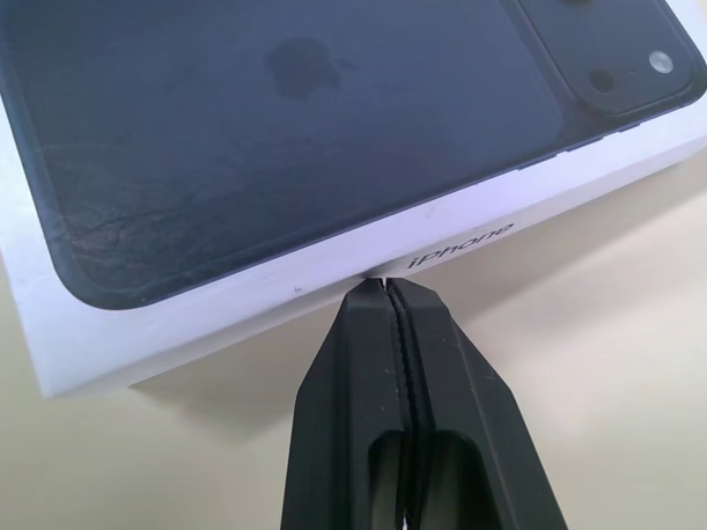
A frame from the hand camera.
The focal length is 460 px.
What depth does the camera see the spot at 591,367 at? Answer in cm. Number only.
12.2
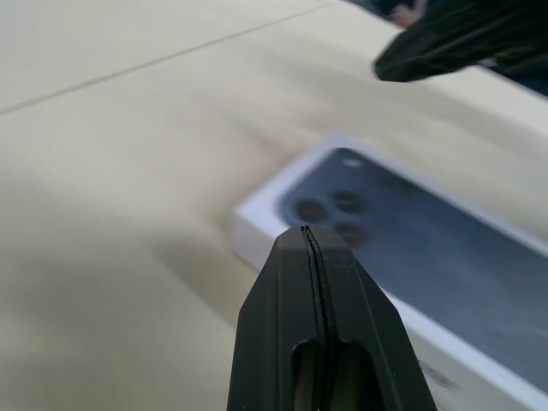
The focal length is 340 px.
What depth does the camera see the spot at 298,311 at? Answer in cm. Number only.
6.2
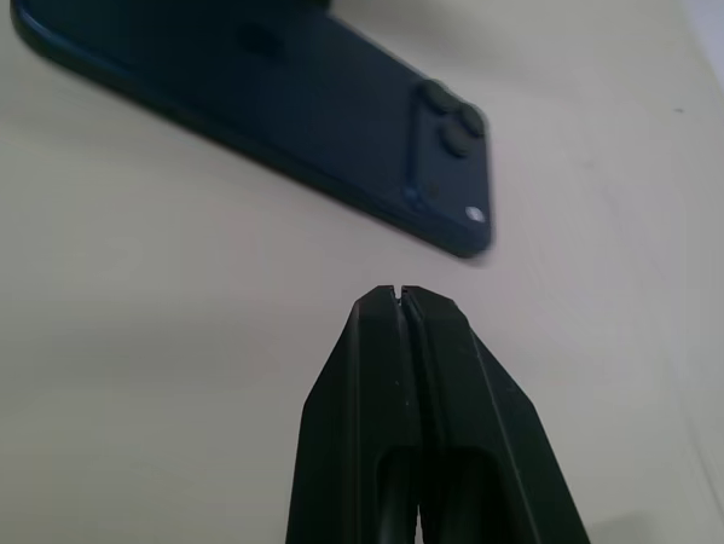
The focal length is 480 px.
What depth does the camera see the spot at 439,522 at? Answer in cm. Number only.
6.2
